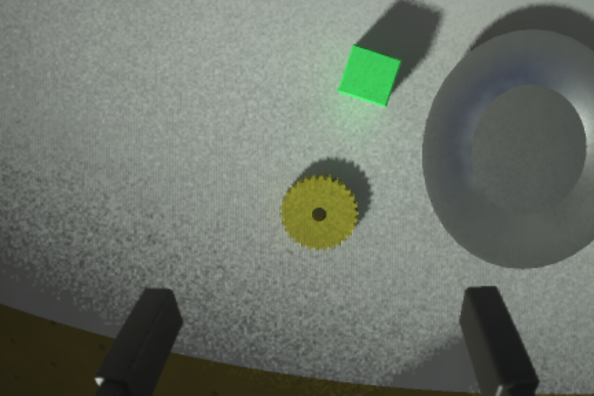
Q: Before grasping the plate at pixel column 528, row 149, does the gripper need to go left? Format: JSON
A: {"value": false}
Q: My fingers vs the cube: how far apart, left to right? I need it in inches. Format: JSON Count left as positive.
A: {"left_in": -0.8}
Q: how much do we translate the arm in the plane normal to the approach direction to target the spot at pixel column 28, row 69
I need it in inches. Format: JSON Use signs: + is left and up.
A: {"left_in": 7.8, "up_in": 2.9}
Q: need to line up on the spot at pixel column 19, row 139, how much each way
I need it in inches. Format: JSON Positive means left and up.
A: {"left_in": 8.4, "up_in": 1.1}
Q: Moving forward 9 in along where it's aimed, does the hand stay short of the cube? Format: JSON
A: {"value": false}
Q: How far does the arm still need to advance before the fingertips are even with the gear? I need it in inches. Format: JSON
A: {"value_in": 4.5}
Q: Looking down the gripper's axis, how far ahead of the tips is the plate? I need it in inches. Format: JSON
A: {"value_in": 5.0}
